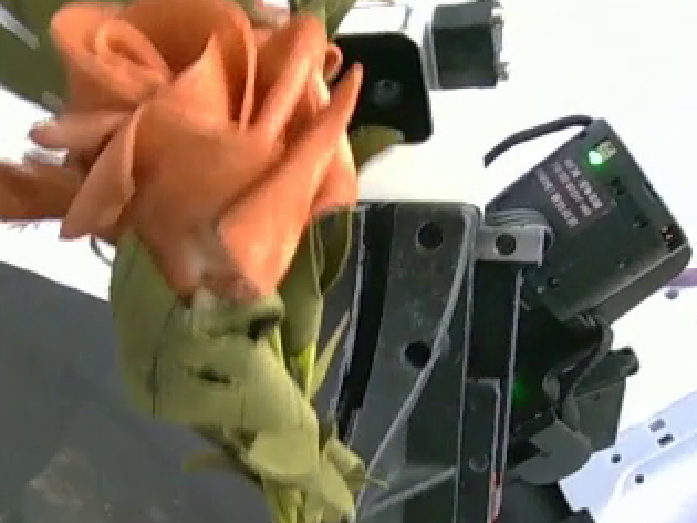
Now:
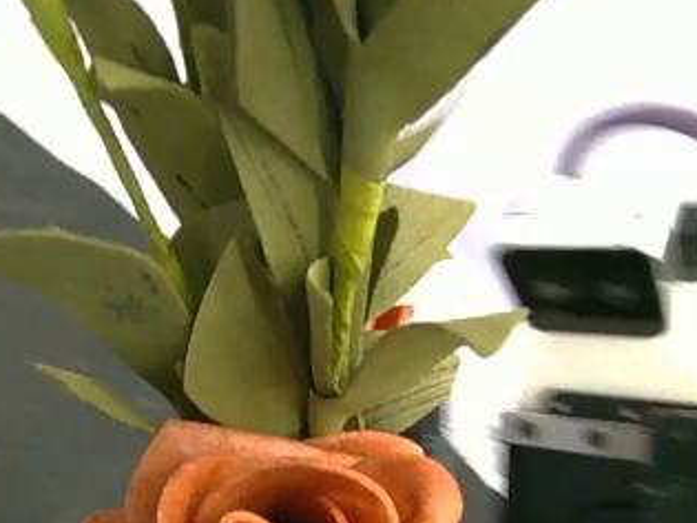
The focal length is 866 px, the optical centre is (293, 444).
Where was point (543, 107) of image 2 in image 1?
hidden
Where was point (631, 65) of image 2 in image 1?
out of view
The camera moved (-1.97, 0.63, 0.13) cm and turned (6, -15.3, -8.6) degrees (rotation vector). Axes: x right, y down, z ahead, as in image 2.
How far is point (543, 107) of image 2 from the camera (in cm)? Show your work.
Same point in image 1: hidden, so can't triangulate
Depth ~ 77.6 cm
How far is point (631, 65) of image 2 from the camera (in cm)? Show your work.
Same point in image 1: out of view, so can't triangulate
Depth ~ 72.1 cm
